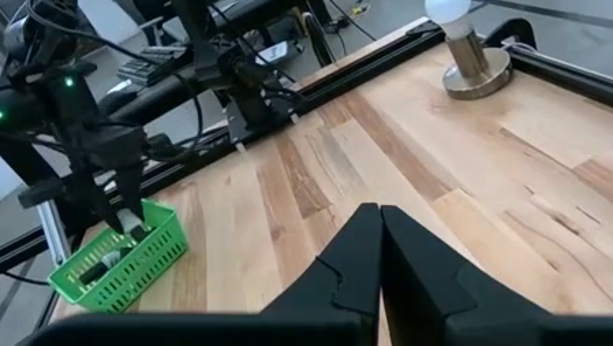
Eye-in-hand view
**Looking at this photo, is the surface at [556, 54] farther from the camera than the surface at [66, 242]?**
Yes.

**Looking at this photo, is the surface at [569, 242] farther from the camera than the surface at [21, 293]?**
No.

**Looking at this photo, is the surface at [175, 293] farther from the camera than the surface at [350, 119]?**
No.

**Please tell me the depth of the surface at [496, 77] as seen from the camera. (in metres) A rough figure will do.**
0.57 meters.

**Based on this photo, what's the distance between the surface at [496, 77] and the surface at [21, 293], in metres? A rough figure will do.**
2.96 meters.

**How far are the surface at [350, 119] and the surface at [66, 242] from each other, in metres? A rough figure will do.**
0.50 meters.

